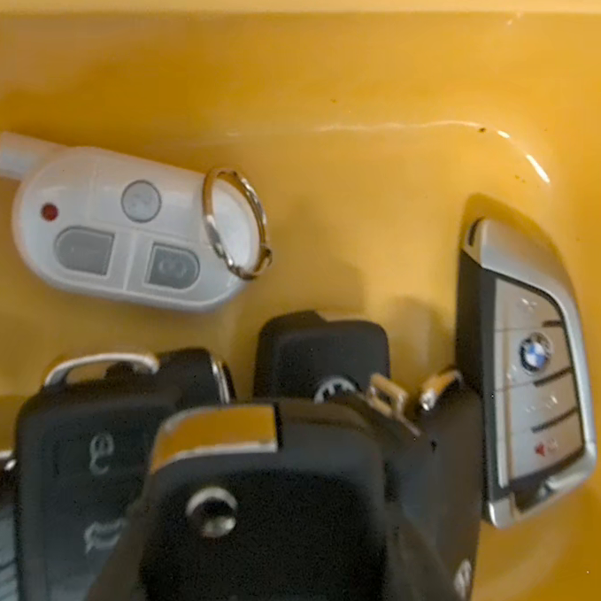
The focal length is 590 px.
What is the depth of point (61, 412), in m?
0.109
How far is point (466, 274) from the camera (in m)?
0.156
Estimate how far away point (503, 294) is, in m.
0.153
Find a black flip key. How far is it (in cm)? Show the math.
Position in the image: (323, 357)
Edge pixels: (257, 353), (389, 360)
Size in the image = √((389 − 257)² + (360 − 353)²) = 132 px
True size ≈ 3.1 cm
Distance = focal length × true size ÷ size in the image = 590 × 3.1 ÷ 132 = 13.9 cm
